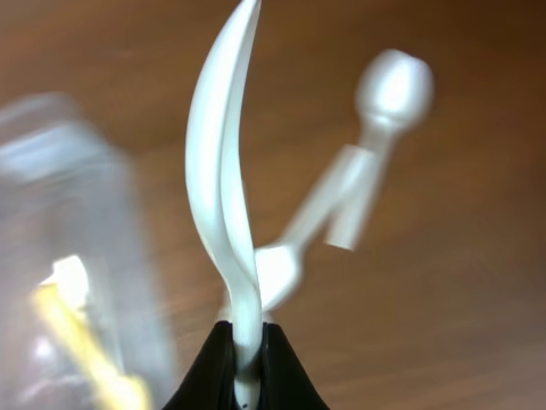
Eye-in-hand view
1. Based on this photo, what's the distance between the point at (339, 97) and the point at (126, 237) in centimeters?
23.2 cm.
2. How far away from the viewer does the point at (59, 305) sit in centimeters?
32.8 cm.
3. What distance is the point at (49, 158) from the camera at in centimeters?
33.2 cm.
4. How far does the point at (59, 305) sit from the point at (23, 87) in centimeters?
25.7 cm.
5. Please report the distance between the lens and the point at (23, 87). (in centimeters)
40.2 cm.
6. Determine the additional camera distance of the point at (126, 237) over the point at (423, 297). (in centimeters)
5.1 cm.
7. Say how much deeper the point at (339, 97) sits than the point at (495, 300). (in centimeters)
5.6 cm.
